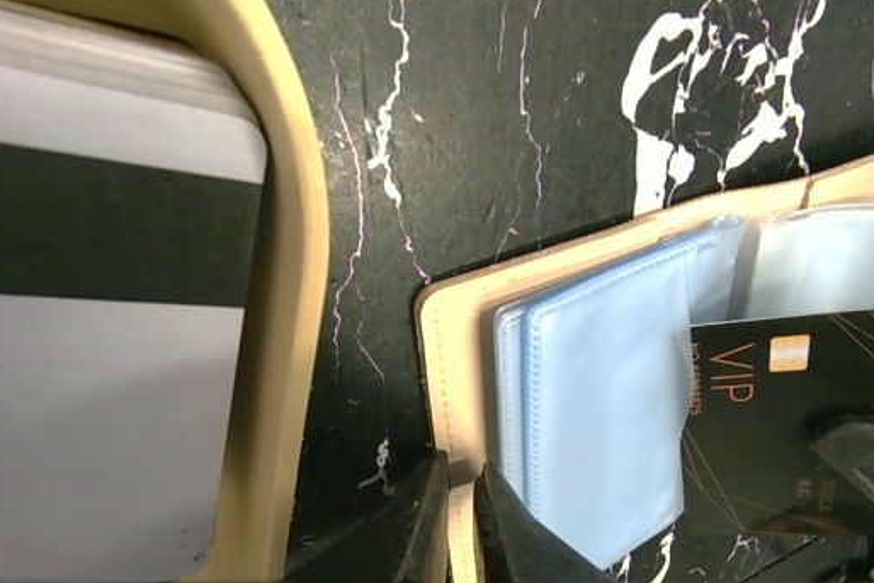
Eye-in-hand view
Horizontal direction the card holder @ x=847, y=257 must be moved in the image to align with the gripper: left.
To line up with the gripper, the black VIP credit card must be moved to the left in this image.
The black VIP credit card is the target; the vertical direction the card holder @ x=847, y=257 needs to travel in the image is down.
